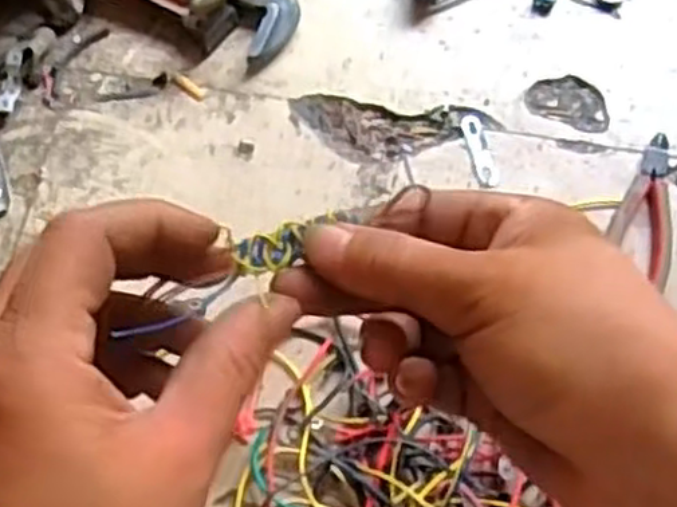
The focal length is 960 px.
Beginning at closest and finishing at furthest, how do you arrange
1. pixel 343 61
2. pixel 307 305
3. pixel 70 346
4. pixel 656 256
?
pixel 70 346, pixel 307 305, pixel 656 256, pixel 343 61

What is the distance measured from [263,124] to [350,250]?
1.799ft

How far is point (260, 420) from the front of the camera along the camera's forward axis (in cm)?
71.3

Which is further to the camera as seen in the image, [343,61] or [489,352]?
[343,61]

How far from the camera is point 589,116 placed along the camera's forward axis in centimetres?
79.3

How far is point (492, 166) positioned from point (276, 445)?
283 mm

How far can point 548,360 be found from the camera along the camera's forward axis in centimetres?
24.2

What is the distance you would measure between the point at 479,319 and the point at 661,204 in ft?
1.797

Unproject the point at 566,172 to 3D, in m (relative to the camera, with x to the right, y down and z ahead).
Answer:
(0.187, -0.066, 0.776)

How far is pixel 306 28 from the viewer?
83.5 centimetres

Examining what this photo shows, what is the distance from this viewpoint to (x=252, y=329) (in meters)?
0.271

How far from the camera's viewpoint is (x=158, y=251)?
273 millimetres

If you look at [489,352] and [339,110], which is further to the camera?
[339,110]

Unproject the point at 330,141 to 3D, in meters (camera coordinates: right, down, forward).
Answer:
(-0.006, -0.095, 0.808)

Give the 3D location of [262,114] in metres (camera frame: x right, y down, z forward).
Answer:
(-0.065, -0.118, 0.817)

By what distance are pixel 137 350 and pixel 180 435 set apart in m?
0.065

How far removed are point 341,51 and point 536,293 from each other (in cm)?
61.2

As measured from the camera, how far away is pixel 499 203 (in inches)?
11.39

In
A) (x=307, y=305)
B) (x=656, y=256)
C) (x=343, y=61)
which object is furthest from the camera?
(x=343, y=61)

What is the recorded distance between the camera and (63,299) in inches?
9.65

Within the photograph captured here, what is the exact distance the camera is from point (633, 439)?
23.5 centimetres

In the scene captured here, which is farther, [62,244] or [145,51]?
[145,51]
